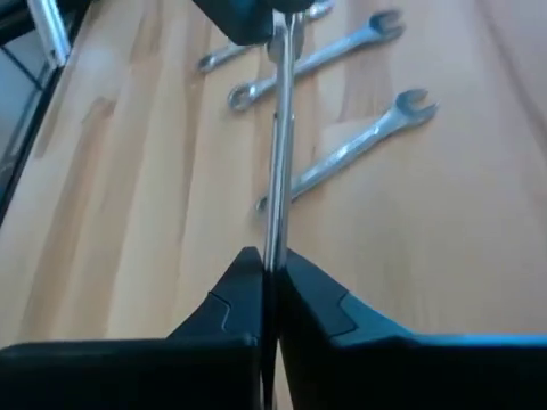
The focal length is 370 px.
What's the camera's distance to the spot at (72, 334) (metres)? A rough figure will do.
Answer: 0.21 m
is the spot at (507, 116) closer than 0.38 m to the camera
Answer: yes
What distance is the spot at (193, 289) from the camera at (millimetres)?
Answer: 201 mm
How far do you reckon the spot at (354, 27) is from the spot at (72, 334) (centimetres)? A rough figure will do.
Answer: 27 cm
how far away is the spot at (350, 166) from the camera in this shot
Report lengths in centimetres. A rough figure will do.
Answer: 20 cm
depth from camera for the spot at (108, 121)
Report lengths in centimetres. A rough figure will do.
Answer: 31 cm
